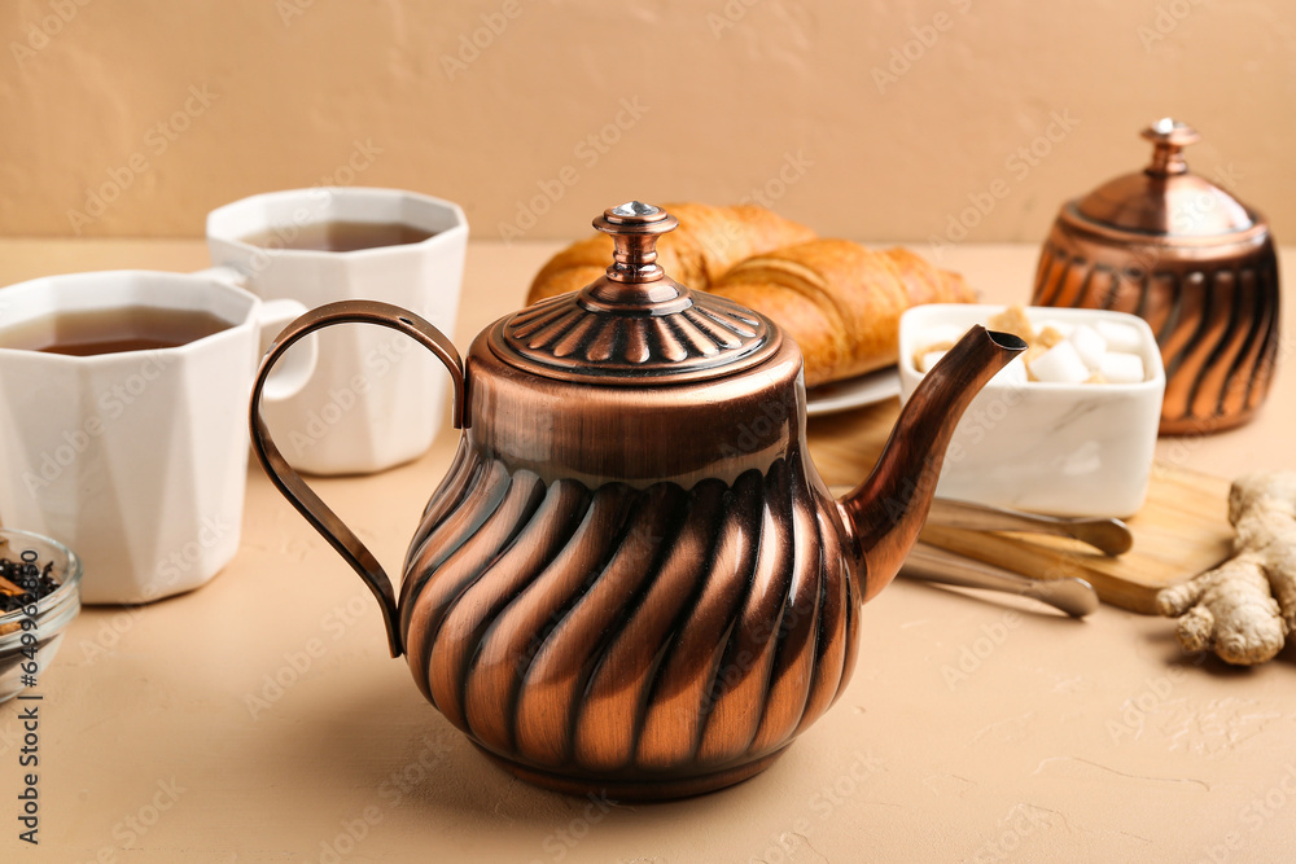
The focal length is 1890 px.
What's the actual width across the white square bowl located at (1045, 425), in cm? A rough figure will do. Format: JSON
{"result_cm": 9}
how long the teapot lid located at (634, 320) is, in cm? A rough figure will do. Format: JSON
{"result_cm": 7}
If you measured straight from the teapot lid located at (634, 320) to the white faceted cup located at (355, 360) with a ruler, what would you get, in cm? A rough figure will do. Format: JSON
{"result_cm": 20}
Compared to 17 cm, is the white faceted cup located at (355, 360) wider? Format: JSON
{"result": false}
